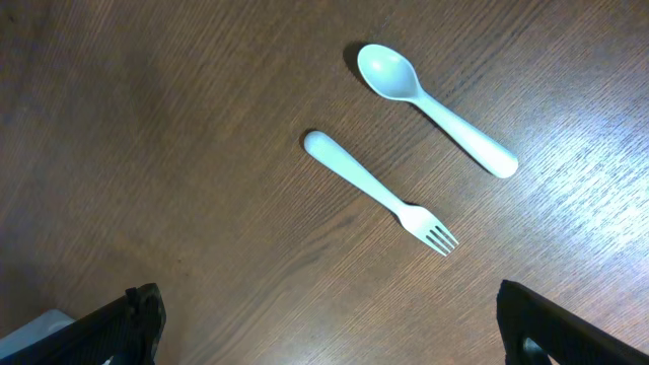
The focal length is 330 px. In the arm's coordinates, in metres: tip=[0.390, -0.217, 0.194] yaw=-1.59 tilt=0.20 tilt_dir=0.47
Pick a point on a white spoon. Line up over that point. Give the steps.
White spoon: pixel (386, 69)
Where the gripper would land: (344, 166)
Error right in the picture ~ 0.030 m
Error up in the picture ~ 0.080 m
Picture right, in the arm's axes = (cos(yaw), sin(yaw)) = (cos(-1.59), sin(-1.59)) = (-0.019, -1.000)
Picture up, in the arm's axes = (-sin(yaw), cos(yaw)) = (1.000, -0.019)
Move = error right * picture right + error up * picture up = 0.030 * (-0.019, -1.000) + 0.080 * (1.000, -0.019) = (0.079, -0.032) m
Target = tip + move = (0.390, -0.217) + (0.079, -0.032) = (0.469, -0.249) m
Distance to move = sqrt(0.079**2 + (-0.032)**2) = 0.085 m
Lined up to begin with (within 0.02 m)? 0.085 >= 0.02, so no
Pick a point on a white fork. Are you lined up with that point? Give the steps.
White fork: pixel (418, 219)
Where the gripper would land: (344, 166)
Error right in the picture ~ 0.066 m
Error up in the picture ~ -0.047 m
Picture right, in the arm's axes = (cos(yaw), sin(yaw)) = (cos(-1.59), sin(-1.59)) = (-0.019, -1.000)
Picture up, in the arm's axes = (-sin(yaw), cos(yaw)) = (1.000, -0.019)
Move = error right * picture right + error up * picture up = 0.066 * (-0.019, -1.000) + (-0.047) * (1.000, -0.019) = (-0.048, -0.065) m
Target = tip + move = (0.390, -0.217) + (-0.048, -0.065) = (0.342, -0.282) m
Distance to move = sqrt((-0.048)**2 + (-0.065)**2) = 0.081 m
Lined up (within 0.02 m)? 0.081 >= 0.02, so no
